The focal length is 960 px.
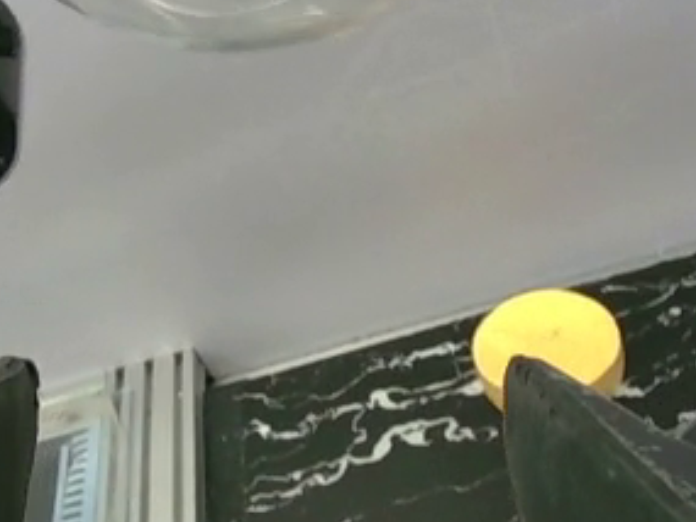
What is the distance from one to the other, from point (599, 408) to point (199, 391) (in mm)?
760

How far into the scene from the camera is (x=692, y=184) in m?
0.807

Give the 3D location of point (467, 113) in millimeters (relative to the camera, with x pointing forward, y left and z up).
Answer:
(733, -90, 112)

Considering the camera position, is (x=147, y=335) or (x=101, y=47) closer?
(x=101, y=47)

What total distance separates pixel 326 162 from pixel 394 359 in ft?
0.589

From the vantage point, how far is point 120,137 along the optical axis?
708mm

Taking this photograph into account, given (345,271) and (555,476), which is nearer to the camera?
(555,476)

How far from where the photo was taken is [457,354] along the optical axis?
793 millimetres

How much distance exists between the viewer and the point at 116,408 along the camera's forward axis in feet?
2.811

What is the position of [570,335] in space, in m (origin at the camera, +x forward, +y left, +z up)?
(0.726, -0.164, -0.055)

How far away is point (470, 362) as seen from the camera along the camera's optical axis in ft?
2.573

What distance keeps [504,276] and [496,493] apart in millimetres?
209

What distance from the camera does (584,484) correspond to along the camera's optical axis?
4.37 inches

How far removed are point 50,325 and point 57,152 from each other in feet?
0.645

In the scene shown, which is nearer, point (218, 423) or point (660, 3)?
point (660, 3)

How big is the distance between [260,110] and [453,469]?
11.96 inches

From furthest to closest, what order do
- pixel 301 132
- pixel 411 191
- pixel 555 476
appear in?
pixel 411 191, pixel 301 132, pixel 555 476

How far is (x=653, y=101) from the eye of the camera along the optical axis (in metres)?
0.748

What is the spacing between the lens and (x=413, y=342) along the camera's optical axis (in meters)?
0.815

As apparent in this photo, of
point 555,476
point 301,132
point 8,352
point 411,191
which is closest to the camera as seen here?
point 555,476

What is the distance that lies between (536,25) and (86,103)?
327 mm

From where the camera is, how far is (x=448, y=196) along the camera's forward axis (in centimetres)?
79.0

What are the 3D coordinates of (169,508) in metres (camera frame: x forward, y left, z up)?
(0.764, 0.144, -0.200)
